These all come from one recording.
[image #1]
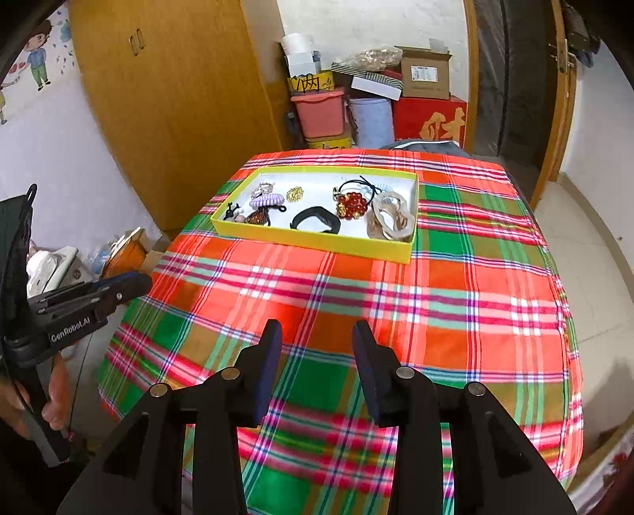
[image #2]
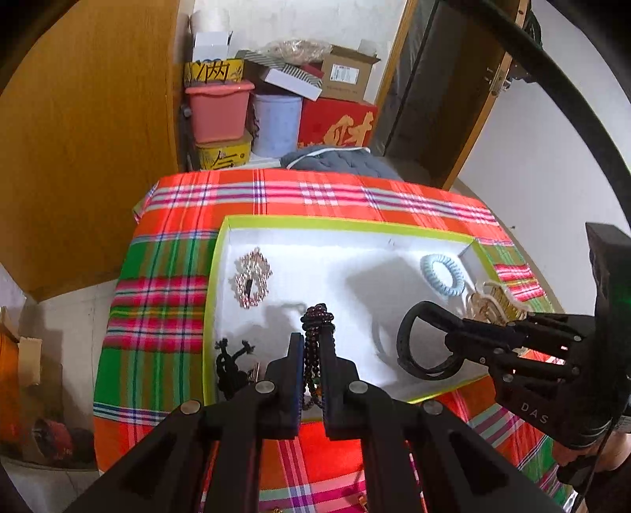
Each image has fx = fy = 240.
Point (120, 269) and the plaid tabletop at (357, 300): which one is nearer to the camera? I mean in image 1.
Going with the plaid tabletop at (357, 300).

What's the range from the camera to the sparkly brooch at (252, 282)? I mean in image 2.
Looks like 18.4 cm.

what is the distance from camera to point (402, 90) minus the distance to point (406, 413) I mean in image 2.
Roughly 117.1 cm.

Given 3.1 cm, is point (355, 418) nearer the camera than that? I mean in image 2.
no

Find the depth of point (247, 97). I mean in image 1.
63.7 cm or so.

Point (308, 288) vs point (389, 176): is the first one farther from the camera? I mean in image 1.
no

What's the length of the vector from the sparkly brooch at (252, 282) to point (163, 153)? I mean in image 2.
Just about 49.5 cm.

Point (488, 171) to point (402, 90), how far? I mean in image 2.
88.0 cm

